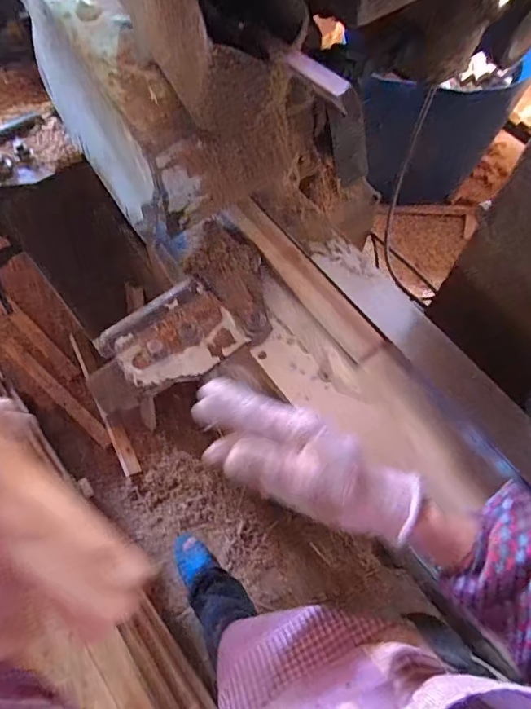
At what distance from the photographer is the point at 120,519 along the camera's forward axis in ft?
4.281

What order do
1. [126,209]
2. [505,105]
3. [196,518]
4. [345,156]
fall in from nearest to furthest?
[126,209]
[345,156]
[196,518]
[505,105]

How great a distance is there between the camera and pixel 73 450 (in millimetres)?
1374

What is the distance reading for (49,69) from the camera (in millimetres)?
585

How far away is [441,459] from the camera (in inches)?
21.04

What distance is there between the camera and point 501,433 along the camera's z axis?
527 millimetres

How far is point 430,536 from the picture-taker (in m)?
0.339

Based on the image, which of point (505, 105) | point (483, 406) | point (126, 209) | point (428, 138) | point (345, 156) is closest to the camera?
point (483, 406)

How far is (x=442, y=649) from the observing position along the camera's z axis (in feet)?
1.667

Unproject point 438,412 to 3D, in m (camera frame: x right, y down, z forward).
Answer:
(0.210, 0.071, 0.557)

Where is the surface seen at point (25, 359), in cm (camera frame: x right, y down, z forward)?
(-75.5, 1.7, 144.7)

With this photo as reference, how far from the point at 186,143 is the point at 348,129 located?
1.625 ft

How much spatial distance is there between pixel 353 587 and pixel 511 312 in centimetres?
91.3

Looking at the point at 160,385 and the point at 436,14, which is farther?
the point at 436,14

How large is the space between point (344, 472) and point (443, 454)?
0.266m

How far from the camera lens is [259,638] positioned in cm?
68.0

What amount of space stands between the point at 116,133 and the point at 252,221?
0.205 m

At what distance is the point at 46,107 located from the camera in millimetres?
711

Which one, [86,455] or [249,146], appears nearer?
[249,146]

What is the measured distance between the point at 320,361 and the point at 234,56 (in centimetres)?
33.4

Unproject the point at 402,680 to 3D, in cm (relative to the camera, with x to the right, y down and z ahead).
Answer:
(12.9, 30.7, 43.2)

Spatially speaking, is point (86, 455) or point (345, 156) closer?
point (345, 156)

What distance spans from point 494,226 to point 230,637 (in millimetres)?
707
